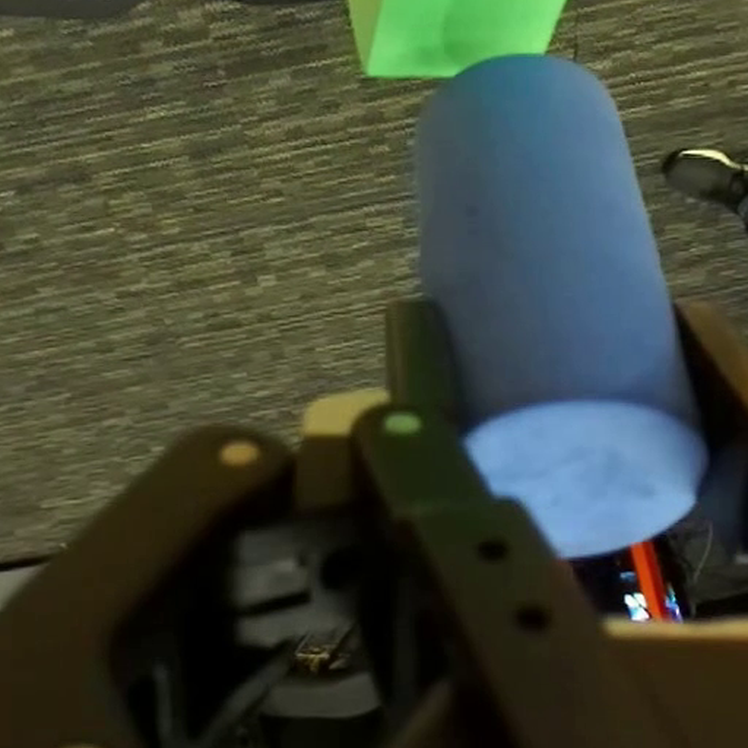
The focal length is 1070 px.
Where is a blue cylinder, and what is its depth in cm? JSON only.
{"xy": [555, 279], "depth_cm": 15.7}
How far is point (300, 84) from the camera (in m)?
2.079
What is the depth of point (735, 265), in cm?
280.1
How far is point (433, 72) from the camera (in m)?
0.220
